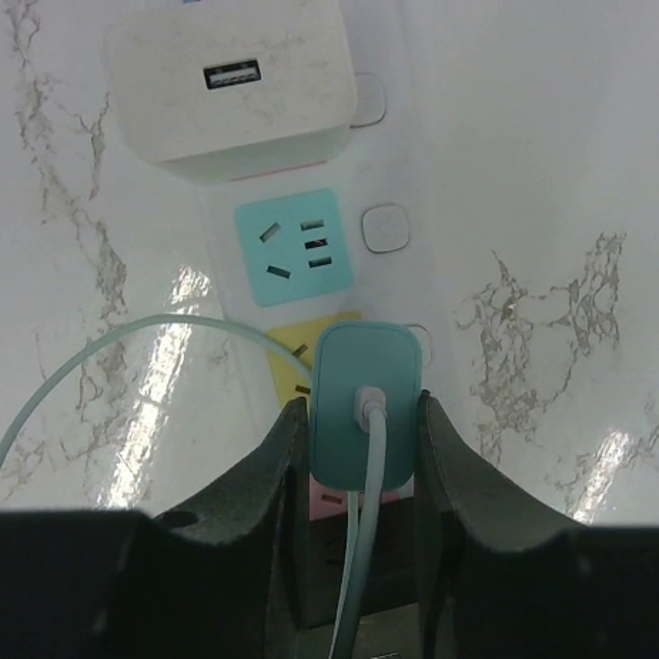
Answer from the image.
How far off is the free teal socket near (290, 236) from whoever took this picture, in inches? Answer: 7 inches.
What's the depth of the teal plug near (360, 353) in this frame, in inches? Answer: 5 inches.
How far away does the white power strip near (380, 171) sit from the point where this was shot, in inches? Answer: 8 inches.
